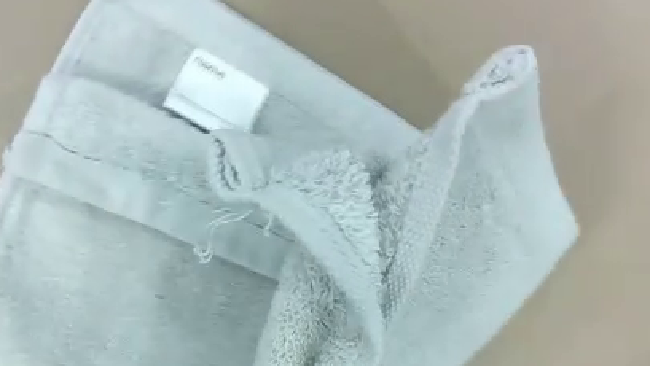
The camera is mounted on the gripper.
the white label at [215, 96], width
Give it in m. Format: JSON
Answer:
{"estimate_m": 0.032}
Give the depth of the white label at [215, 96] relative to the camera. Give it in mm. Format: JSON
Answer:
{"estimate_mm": 200}
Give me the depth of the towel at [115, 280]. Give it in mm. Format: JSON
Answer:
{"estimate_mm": 218}
